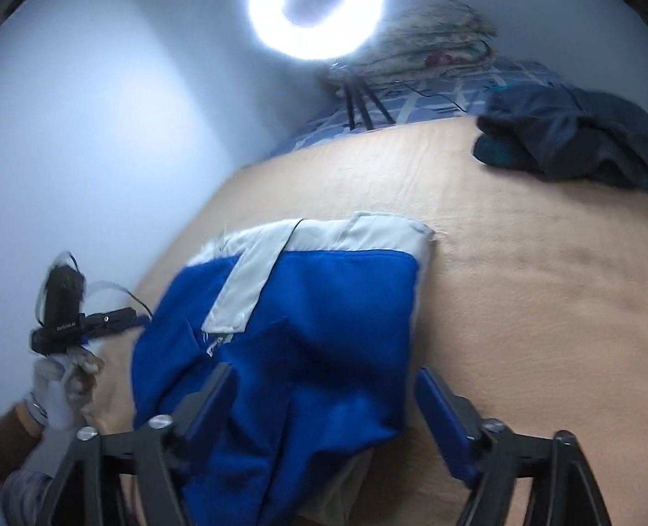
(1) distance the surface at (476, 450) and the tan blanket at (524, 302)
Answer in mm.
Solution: about 159 mm
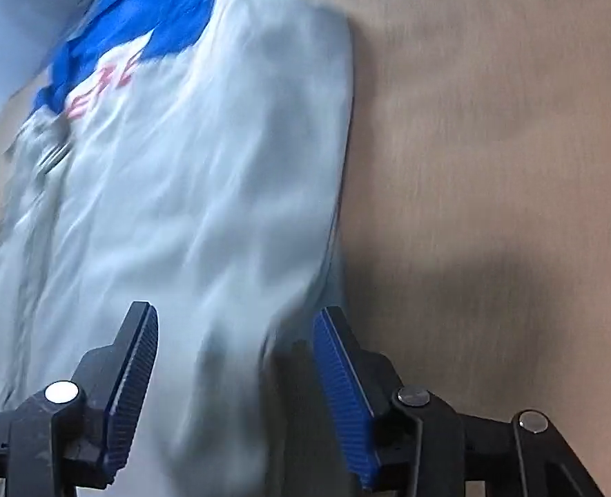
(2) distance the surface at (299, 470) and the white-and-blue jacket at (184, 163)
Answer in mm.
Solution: about 208 mm
